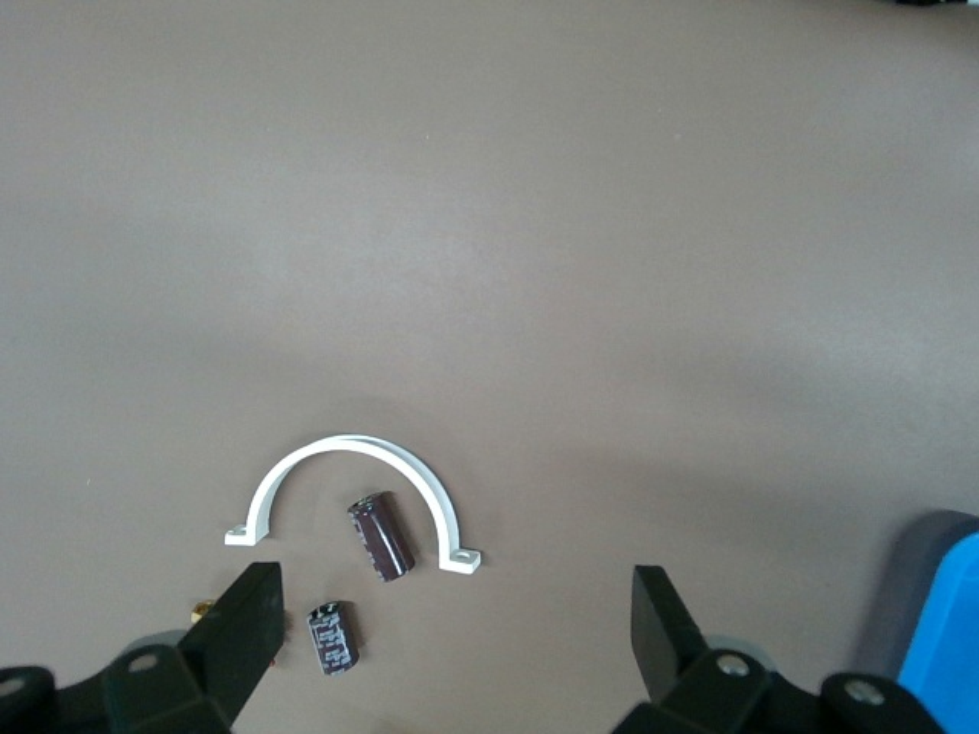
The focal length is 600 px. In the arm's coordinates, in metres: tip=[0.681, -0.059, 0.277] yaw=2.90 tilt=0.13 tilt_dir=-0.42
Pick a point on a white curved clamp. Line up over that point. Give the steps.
White curved clamp: pixel (349, 444)
Spot straight below the gripper: (530, 431)
Error right in the picture ≈ -0.133 m
Error up in the picture ≈ -0.006 m
Picture right, in the arm's axes = (cos(yaw), sin(yaw)) = (cos(2.90), sin(2.90)) = (-0.971, 0.239)
Picture up, in the arm's axes = (-sin(yaw), cos(yaw)) = (-0.239, -0.971)
Move = error right × picture right + error up × picture up = -0.133 × (-0.971, 0.239) + (-0.006) × (-0.239, -0.971) = (0.131, -0.026) m
New position = tip + move = (0.681, -0.059) + (0.131, -0.026) = (0.812, -0.085) m
Distance to move = √(0.131² + (-0.026)²) = 0.134 m
Already lined up (within 0.02 m)? 0.134 ≥ 0.02, so no
